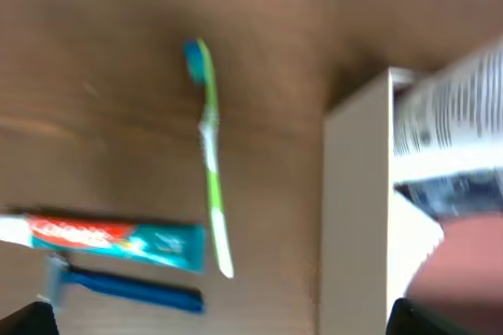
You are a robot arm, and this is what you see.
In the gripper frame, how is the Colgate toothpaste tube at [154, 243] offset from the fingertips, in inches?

Left by 1.7 in, then down by 2.8 in, then forward by 5.6 in

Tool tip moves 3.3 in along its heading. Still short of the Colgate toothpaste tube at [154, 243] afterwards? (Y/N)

Y

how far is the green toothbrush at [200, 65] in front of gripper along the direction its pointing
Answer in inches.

9.0 in

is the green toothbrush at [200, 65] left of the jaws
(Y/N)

Y

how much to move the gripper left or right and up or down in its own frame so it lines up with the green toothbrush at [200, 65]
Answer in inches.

Left by 0.4 in, then up by 1.7 in

